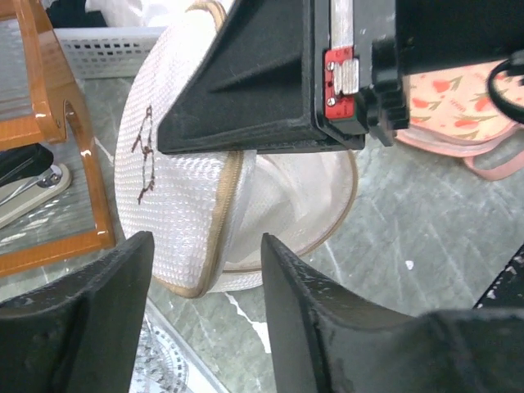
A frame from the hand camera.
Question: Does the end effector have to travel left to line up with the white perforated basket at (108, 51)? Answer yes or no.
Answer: yes

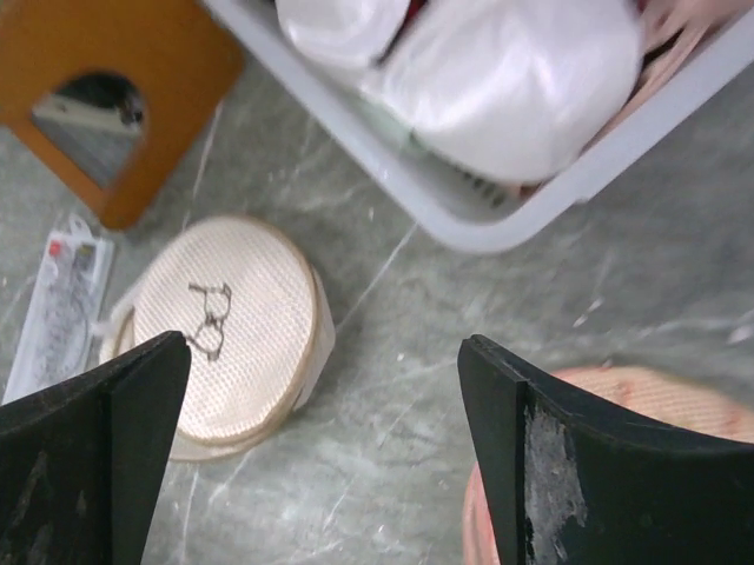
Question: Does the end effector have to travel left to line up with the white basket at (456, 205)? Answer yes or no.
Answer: no

